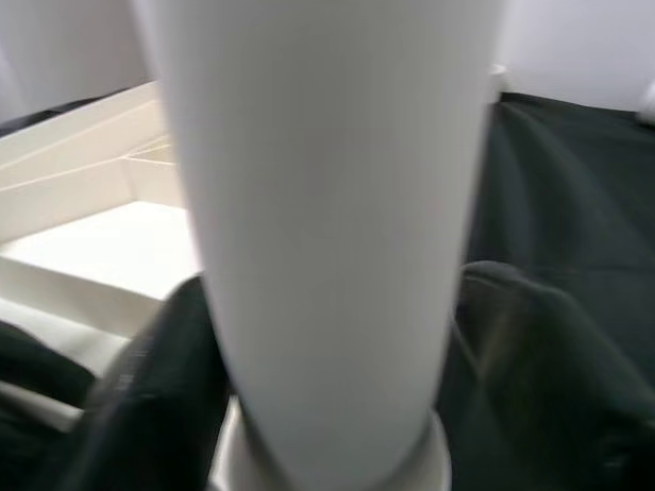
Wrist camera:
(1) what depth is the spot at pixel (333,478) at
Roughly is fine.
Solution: Somewhere near 7 centimeters.
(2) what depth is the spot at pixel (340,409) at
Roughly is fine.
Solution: Somewhere near 6 centimeters.
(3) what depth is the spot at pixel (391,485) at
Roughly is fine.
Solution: Somewhere near 7 centimeters.
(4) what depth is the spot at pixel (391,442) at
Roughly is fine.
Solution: Somewhere near 7 centimeters.
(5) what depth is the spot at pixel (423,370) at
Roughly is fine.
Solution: Somewhere near 6 centimeters.
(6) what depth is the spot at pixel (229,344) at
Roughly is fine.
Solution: Somewhere near 6 centimeters.
